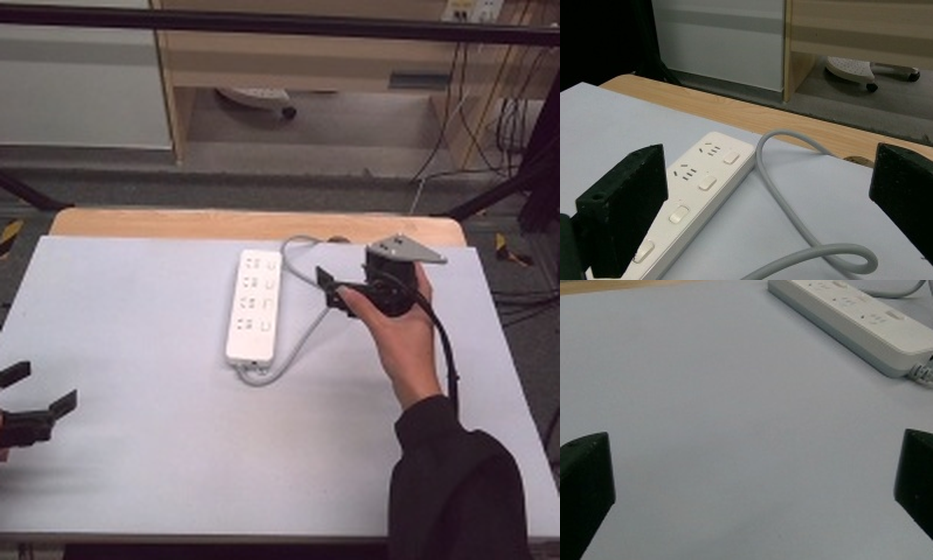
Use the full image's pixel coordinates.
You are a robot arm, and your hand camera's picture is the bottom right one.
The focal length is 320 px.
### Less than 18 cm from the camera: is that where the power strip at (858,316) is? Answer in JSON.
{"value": false}

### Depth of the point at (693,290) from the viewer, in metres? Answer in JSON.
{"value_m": 0.394}

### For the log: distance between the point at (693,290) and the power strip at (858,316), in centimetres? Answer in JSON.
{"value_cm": 19.7}

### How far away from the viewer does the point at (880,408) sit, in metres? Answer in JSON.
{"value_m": 0.266}

